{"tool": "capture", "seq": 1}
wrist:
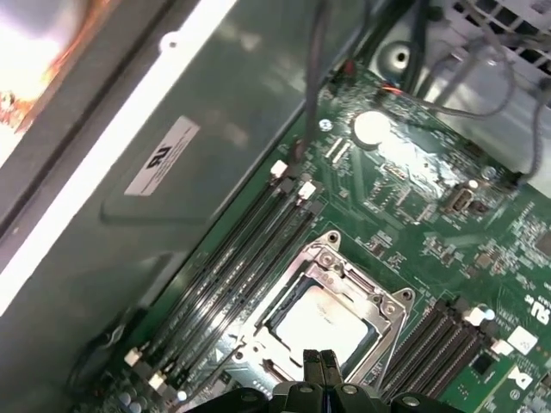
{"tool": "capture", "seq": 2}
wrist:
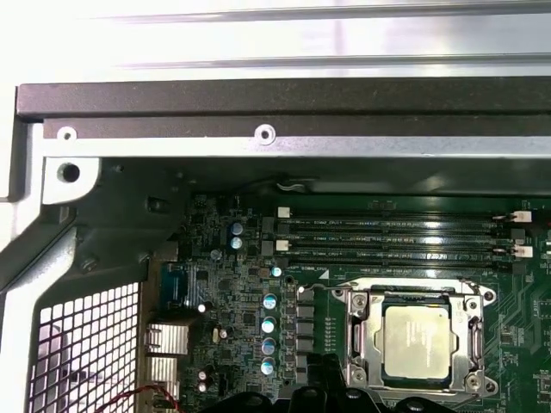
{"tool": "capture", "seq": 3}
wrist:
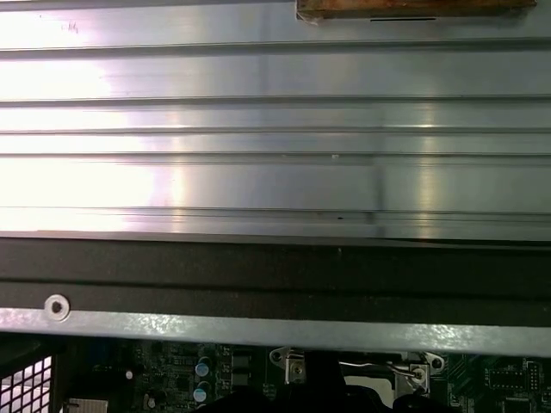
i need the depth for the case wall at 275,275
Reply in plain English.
The case wall at 275,275 sits about 6.2 centimeters away.

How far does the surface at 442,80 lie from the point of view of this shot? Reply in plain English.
I'd estimate 23.4 centimeters.

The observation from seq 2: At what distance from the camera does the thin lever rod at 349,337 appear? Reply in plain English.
Roughly 21.2 centimeters from the viewpoint.

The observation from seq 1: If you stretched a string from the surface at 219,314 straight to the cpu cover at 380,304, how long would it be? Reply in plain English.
~9.8 centimeters

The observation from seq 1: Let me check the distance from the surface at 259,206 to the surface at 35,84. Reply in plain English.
~19.0 centimeters

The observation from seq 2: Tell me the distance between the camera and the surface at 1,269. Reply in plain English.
The camera is 9.2 centimeters from the surface at 1,269.

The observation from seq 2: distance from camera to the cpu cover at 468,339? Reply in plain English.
Estimated at 20.7 centimeters.

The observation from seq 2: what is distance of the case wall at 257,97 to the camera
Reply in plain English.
Roughly 8.0 centimeters.

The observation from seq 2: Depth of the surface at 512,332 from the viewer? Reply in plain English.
The depth is 21.1 centimeters.

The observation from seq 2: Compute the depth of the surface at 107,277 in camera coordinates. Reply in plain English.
Estimated at 16.0 centimeters.

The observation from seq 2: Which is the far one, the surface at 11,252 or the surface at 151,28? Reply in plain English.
I'd go with the surface at 151,28.

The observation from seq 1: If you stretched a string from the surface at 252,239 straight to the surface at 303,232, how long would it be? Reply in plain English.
About 3.1 centimeters.

